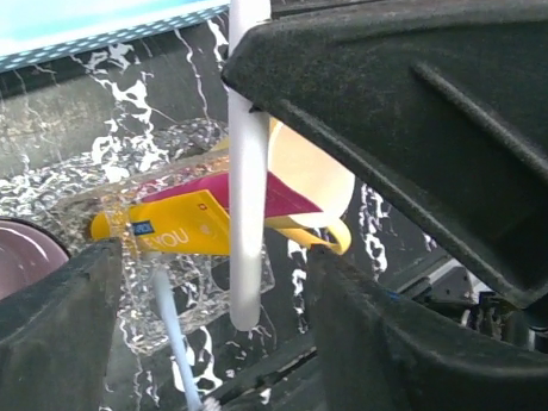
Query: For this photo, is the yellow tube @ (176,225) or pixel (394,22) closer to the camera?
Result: Pixel (394,22).
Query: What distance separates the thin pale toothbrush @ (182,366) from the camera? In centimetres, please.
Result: 26.6 centimetres.
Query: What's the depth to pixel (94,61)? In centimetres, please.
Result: 36.4 centimetres.
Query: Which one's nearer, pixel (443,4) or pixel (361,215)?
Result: Pixel (443,4).
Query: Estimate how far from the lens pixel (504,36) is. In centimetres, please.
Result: 9.8 centimetres.
